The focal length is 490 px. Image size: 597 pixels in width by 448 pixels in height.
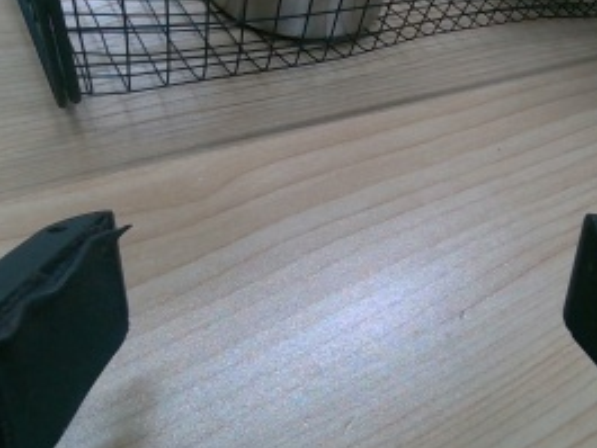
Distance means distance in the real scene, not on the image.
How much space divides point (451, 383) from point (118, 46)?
0.172 metres

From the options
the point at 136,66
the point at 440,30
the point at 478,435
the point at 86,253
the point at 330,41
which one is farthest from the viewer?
the point at 440,30

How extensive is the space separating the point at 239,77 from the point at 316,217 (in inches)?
2.91

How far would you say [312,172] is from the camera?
0.562 ft

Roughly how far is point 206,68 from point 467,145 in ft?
0.351

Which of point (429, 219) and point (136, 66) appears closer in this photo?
point (429, 219)

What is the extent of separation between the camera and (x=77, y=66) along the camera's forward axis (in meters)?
0.178

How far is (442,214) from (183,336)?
9.6 centimetres

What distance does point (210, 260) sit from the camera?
0.142 metres

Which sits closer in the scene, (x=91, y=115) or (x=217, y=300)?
(x=217, y=300)

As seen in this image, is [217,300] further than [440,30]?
No

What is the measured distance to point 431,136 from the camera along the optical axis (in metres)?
0.195

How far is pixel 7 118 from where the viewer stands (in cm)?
16.3

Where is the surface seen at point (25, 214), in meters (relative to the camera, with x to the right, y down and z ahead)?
(-0.078, -0.002, 0.142)

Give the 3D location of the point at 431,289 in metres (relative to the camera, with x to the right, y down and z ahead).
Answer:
(0.041, 0.020, 0.149)

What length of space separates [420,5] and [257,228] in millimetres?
178

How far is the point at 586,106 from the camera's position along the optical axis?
0.229m

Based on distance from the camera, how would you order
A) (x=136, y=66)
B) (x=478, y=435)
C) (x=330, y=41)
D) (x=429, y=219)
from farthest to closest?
(x=330, y=41) → (x=136, y=66) → (x=429, y=219) → (x=478, y=435)

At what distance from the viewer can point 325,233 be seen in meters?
0.155

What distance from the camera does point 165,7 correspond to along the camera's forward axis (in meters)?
0.214

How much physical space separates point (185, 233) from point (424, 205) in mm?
82

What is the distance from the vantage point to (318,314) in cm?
13.7

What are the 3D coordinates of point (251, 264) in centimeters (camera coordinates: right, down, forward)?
(-1.4, 1.2, 14.4)
